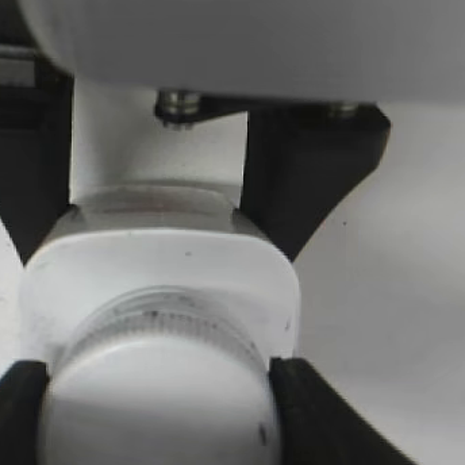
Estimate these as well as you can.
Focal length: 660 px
How far apart are the jaw tips and the cap at pixel 160,464 (metres)? -> 0.019 meters.
